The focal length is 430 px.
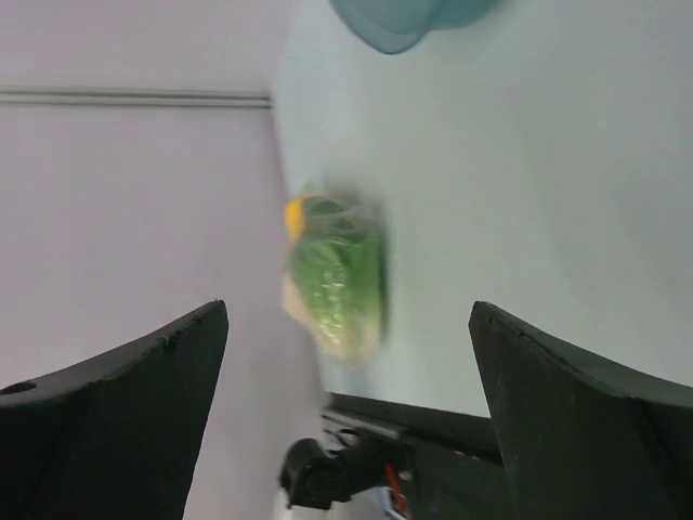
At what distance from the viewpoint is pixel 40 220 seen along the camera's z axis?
31.33 inches

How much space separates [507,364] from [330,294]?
418 mm

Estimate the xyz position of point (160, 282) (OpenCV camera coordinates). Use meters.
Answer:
(-0.379, 0.039, 0.845)

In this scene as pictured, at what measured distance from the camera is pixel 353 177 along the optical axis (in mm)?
632

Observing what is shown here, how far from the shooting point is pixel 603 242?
281 millimetres

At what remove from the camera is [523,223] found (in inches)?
13.57

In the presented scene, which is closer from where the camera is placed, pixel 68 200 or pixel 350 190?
pixel 350 190

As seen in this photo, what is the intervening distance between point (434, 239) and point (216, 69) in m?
0.635

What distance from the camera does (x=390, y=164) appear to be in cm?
53.9

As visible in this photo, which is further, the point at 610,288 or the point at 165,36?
the point at 165,36

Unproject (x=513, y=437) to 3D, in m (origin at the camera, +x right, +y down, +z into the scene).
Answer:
(0.045, 0.048, 0.115)

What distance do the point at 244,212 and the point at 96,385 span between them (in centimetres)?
88.9

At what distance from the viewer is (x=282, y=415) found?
0.868m

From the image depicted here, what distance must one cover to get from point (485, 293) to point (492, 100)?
0.171 meters

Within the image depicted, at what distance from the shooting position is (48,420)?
0.062 m

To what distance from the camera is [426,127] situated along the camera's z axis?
45.7 cm

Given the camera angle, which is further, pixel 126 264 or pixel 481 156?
pixel 126 264

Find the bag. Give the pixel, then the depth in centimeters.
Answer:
(336, 282), 52.4 centimeters
